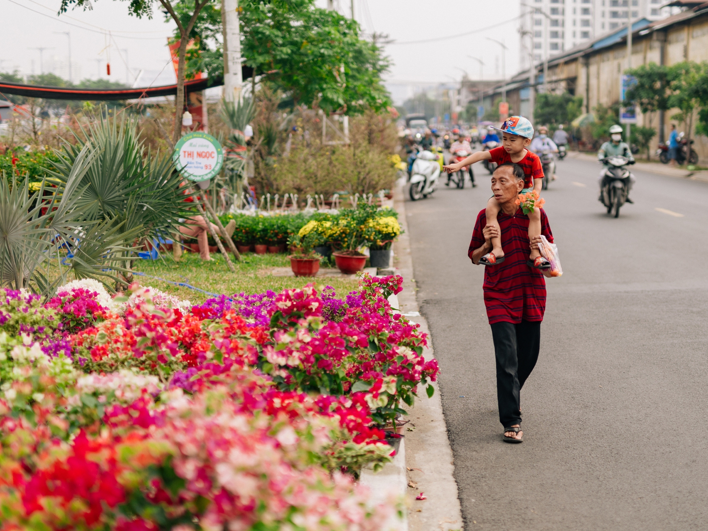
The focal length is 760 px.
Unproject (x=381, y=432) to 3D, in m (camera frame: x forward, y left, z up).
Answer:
(3.52, -0.13, -0.77)

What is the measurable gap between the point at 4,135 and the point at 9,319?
618 inches

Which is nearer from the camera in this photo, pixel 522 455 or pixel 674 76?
pixel 522 455

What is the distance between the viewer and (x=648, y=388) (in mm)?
5343

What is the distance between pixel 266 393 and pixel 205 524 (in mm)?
1326

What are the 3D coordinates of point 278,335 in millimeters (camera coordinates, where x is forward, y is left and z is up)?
(3542, 348, -323)

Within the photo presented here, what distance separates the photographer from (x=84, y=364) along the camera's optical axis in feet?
13.6

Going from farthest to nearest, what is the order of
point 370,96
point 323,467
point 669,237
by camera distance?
point 370,96 → point 669,237 → point 323,467

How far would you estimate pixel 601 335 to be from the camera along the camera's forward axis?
6861 millimetres

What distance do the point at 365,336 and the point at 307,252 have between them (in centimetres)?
558

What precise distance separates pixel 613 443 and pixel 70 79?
50618mm

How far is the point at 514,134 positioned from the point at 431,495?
2174 millimetres

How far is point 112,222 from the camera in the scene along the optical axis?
6.30 m

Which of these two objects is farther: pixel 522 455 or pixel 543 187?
pixel 543 187

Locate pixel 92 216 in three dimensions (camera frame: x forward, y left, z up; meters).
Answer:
(6.23, 2.12, 0.40)

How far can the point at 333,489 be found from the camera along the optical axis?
2.06 meters

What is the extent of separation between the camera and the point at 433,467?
166 inches

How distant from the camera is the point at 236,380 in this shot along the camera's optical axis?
2.86m

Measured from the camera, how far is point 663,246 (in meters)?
11.8

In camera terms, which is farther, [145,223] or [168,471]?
[145,223]

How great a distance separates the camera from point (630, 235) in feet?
43.2

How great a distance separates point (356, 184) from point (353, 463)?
1306 cm

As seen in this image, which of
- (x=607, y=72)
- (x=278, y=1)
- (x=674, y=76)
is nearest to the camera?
(x=278, y=1)
